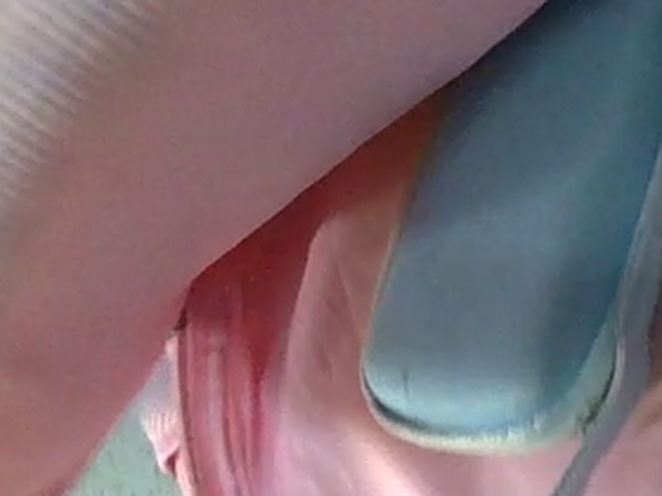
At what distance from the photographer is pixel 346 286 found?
27.1 cm

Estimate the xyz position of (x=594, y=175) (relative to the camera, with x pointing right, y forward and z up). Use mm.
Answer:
(62, 216, 17)

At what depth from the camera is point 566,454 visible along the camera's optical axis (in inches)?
8.54

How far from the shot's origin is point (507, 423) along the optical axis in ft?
0.667

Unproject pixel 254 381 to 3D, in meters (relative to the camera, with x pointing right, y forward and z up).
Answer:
(-0.023, 0.284, -0.041)

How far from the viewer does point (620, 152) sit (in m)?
0.217

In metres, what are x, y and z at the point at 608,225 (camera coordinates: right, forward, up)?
(0.065, 0.211, 0.006)

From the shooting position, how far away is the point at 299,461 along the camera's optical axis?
0.872 feet

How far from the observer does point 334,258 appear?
0.907 ft

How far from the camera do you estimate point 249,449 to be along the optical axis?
0.906 ft

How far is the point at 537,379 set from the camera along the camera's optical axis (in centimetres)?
20.0

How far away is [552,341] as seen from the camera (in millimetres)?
203
